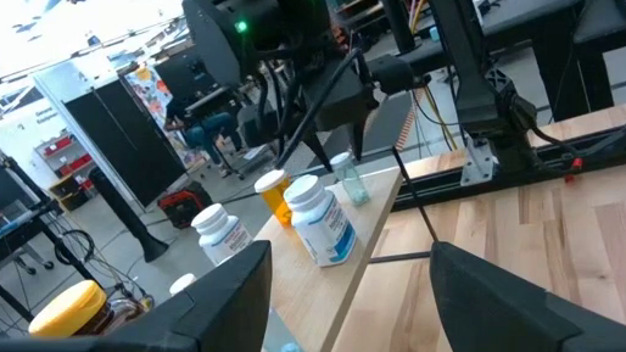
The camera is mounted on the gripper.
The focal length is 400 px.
Query: Suppose the image is rotated so its right edge becomes the top edge. Would the yellow cap at 73,307 be above or below the white bottle at 322,225?
Result: below
Query: To stretch a string straight from the camera to one object, which needs the shorter string, the white bottle at 322,225 or the yellow cap at 73,307?
Result: the yellow cap
Query: The arm sets a ruler down so it separates the yellow cap at 73,307 from the white bottle at 322,225. Which side of the ruler is the yellow cap at 73,307 on in the image, left or right?
Result: left
Query: Scanning the camera image from right to left, does the white cap at 277,178 show up later than the gripper?
Result: yes
Query: Which side of the photo, top or bottom, should a crop start from so that the yellow cap at 73,307 disappears before the white cap at 277,178?
Result: bottom
